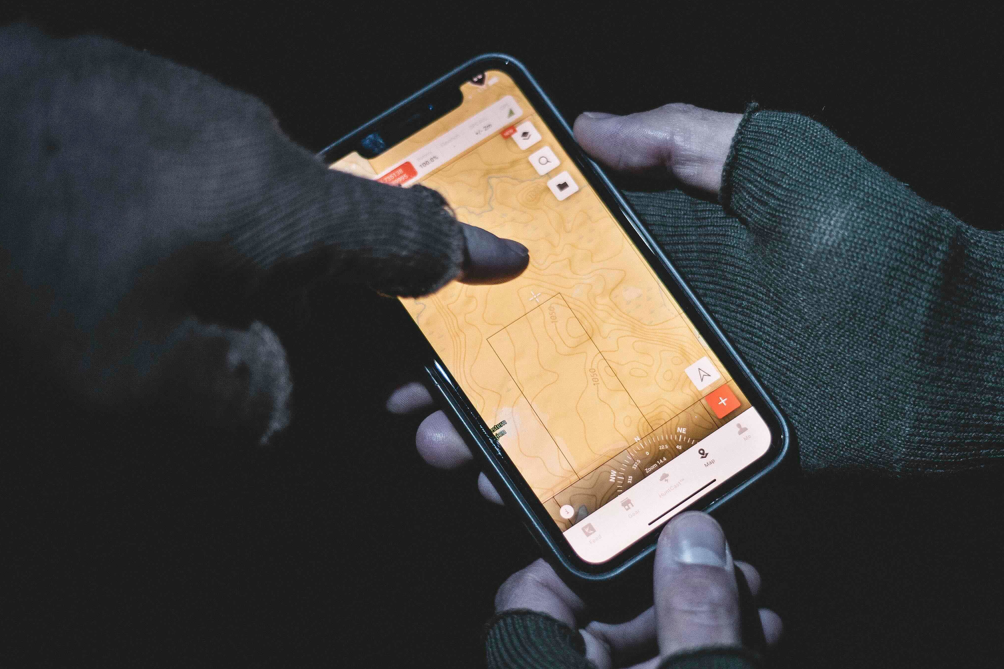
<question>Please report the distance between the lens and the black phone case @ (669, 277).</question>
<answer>About 21.6 centimetres</answer>
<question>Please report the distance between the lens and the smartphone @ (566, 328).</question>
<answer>About 21.4 centimetres</answer>
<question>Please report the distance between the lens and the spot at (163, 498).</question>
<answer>About 25.6 centimetres</answer>
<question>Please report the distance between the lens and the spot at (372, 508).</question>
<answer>About 26.6 centimetres</answer>
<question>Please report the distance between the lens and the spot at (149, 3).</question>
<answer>About 24.4 centimetres</answer>
